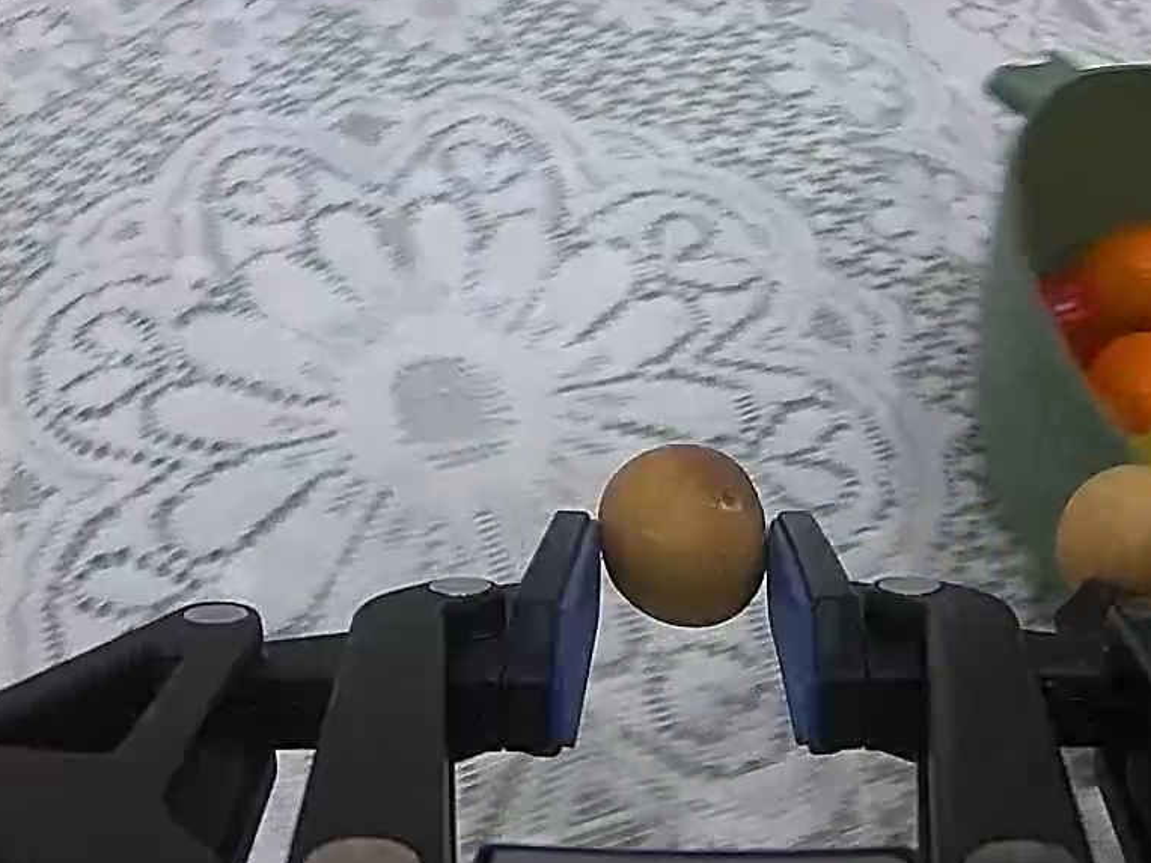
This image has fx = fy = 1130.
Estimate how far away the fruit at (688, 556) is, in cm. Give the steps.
Physical size ≈ 2.6 cm
Endpoints: (663, 446), (705, 627)
Size in pixels = sqrt((705 - 663)^2 + (627 - 446)^2) = 186 px
Depth = focal length * physical size / size in pixels = 1130 * 2.6 / 186 = 15.8 cm
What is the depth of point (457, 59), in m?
0.379
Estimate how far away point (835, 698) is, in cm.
9.9
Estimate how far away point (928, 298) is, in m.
0.342
